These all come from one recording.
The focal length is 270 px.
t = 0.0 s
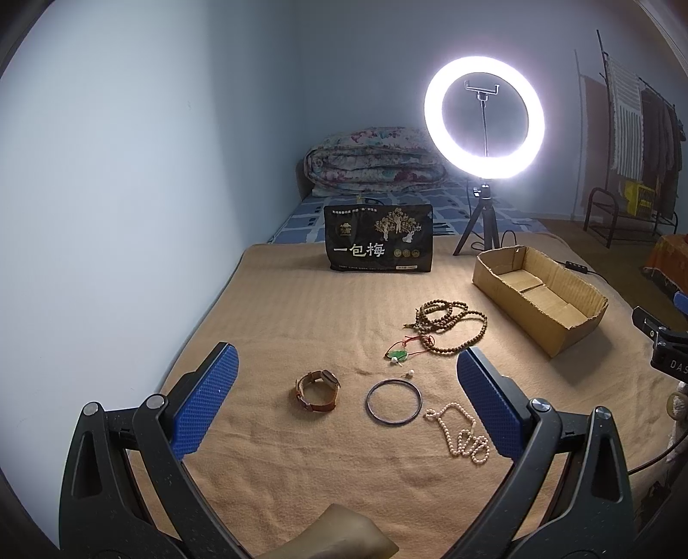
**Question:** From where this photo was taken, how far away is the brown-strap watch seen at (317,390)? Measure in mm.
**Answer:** Around 334 millimeters.

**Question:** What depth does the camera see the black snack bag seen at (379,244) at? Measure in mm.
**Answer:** Roughly 574 millimeters.

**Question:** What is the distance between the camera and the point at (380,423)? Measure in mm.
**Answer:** That's 282 millimeters.

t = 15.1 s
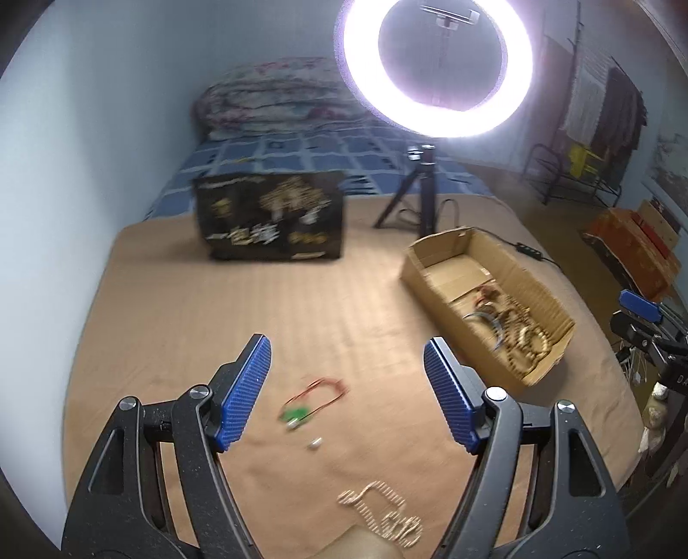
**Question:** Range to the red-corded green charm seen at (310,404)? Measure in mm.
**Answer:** Looks like 270 millimeters.

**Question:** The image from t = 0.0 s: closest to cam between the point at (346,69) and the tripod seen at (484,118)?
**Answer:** I'd say the tripod seen at (484,118).

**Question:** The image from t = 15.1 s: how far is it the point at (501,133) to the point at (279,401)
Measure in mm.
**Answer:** 2241 millimeters

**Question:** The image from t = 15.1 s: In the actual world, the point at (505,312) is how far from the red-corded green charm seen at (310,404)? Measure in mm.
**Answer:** I'd say 301 millimeters.

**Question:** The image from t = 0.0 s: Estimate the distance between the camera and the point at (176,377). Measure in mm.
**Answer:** About 344 millimeters.

